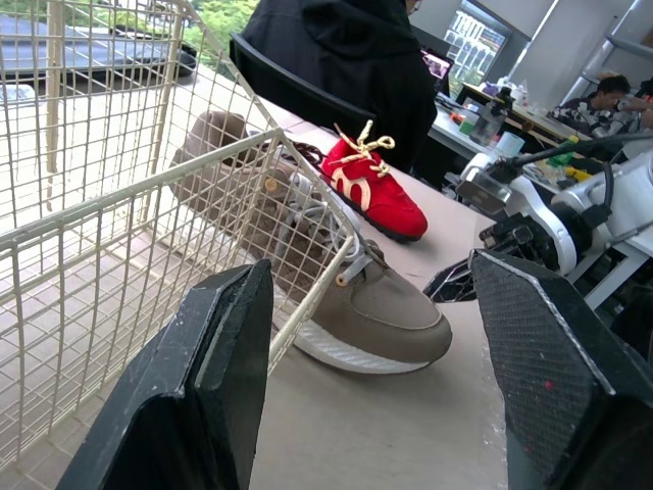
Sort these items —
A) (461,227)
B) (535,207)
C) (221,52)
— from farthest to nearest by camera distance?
(461,227)
(535,207)
(221,52)

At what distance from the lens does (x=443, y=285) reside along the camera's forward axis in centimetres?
34.0

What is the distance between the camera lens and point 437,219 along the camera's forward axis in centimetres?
58.1

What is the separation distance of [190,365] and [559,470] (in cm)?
6.2

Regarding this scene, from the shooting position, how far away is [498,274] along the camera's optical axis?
90 millimetres

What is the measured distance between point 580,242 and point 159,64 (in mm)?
321

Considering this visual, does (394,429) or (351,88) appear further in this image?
(351,88)

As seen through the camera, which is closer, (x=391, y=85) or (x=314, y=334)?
(x=314, y=334)

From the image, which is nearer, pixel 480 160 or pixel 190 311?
pixel 190 311

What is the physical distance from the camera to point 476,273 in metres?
0.11

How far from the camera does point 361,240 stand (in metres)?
0.28

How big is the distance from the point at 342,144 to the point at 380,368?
30.8 cm

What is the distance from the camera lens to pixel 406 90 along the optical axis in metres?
0.85

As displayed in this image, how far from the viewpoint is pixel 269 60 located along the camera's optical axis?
2.607ft

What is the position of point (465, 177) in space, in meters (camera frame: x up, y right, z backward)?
(0.053, 0.108, -0.328)

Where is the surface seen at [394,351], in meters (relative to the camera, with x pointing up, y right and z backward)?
(-0.073, 0.041, -0.268)

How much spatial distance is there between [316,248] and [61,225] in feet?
0.56

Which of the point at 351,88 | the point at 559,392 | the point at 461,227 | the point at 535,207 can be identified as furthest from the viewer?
the point at 351,88

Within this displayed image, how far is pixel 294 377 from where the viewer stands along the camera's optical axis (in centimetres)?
26.7

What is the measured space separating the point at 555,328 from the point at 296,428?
0.676ft

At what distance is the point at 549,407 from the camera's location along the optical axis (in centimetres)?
6.8

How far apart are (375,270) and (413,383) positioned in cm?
9.5

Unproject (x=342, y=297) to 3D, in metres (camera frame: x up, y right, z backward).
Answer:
(-0.037, 0.006, -0.267)
